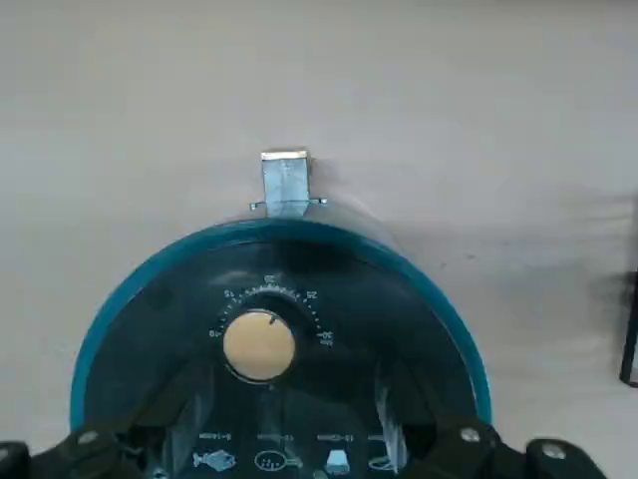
Any tan knob in view?
=> yes
Given the air fryer located at x=419, y=344 and the surface at x=398, y=24, return the one closer to the camera.
=> air fryer located at x=419, y=344
From the camera, how far is the surface at x=393, y=216 in inches? Leave out the unit.
=> 17.0
Does the gap between the lens and the surface at x=409, y=235 exceed 28 inches?
=> no
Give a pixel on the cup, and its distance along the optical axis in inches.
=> cup not visible
